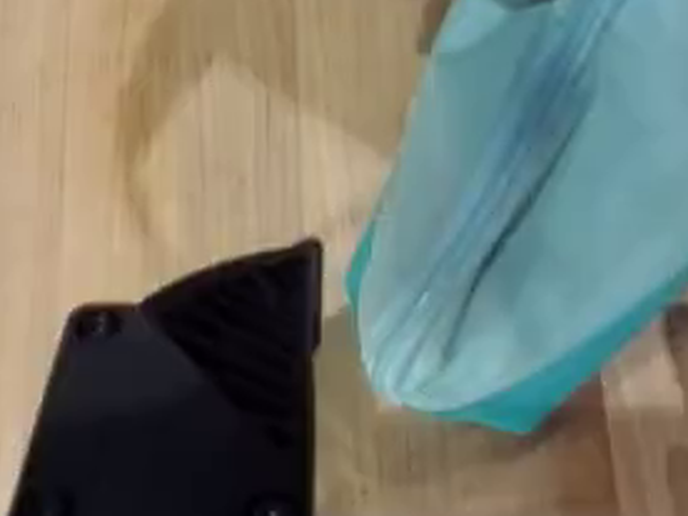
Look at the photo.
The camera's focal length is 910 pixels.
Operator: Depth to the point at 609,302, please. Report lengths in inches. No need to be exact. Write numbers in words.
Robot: Nine inches
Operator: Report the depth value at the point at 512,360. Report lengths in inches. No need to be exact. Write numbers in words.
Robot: Nine inches
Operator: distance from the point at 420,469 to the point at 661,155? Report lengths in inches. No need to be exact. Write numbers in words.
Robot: Five inches
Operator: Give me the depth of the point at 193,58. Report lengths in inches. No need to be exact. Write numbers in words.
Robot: Thirteen inches
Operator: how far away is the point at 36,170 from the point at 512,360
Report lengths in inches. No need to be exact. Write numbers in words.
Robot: Eight inches
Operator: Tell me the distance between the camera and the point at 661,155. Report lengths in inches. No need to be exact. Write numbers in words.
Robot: Nine inches
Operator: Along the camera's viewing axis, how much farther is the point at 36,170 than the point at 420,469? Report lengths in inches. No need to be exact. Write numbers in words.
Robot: Two inches
